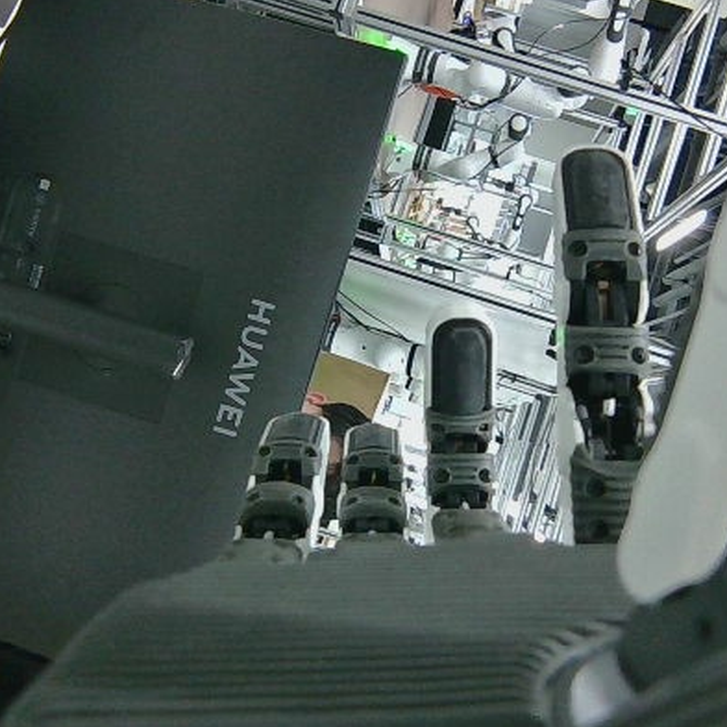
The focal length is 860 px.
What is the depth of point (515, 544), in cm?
10.7
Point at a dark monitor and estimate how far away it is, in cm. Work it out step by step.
Location: (171, 158)
Edges: (22, 647), (217, 8)
Size in pixels = sqrt((217 - 22)^2 + (647 - 8)^2) = 668 px
Actual size ≈ 51.8 cm
Distance = focal length * actual size / size in pixels = 860 * 51.8 / 668 = 66.7 cm
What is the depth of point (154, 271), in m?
0.655
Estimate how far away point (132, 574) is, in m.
0.648
